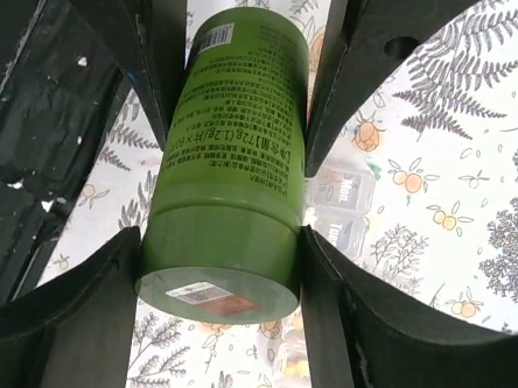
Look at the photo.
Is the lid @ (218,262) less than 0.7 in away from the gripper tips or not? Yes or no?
no

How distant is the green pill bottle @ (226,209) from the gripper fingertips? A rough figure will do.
roughly 1 in

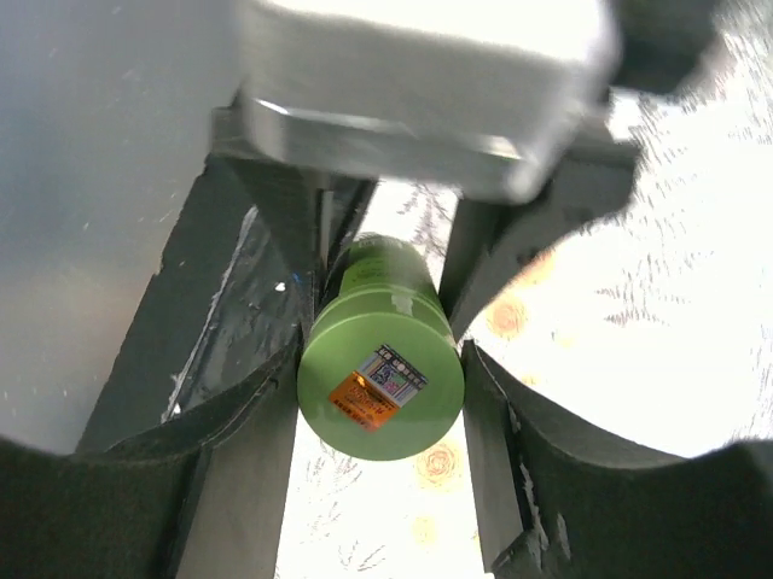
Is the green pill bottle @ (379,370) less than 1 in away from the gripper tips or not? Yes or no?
yes

